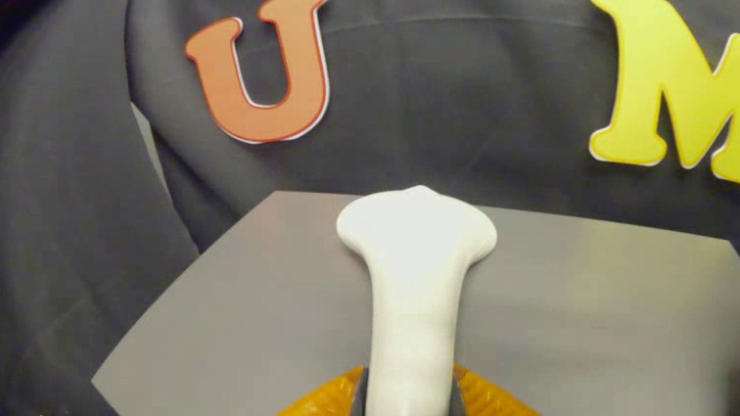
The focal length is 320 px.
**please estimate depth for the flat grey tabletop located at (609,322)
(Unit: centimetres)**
~11.0 cm

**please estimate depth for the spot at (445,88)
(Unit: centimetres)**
~36.4 cm

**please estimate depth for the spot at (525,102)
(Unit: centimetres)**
~33.7 cm

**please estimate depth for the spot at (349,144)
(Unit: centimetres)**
~45.0 cm

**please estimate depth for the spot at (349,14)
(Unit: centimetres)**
~33.9 cm

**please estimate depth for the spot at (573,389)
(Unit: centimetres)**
~8.8 cm

